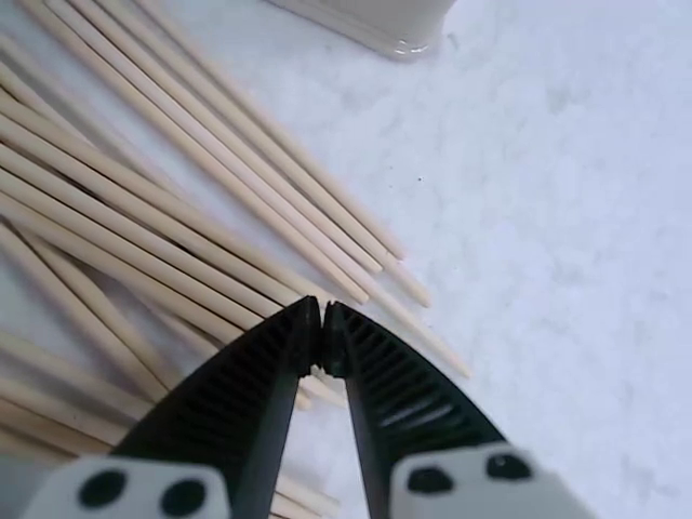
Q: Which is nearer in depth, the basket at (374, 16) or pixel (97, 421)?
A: pixel (97, 421)
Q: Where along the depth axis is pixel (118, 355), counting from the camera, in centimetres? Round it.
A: about 14 centimetres
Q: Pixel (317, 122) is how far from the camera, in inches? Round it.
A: about 7 inches
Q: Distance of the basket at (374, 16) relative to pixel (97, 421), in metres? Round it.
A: about 0.16 metres
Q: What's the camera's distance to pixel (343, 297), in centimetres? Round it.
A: about 17 centimetres
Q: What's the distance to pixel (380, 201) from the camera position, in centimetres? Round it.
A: about 19 centimetres
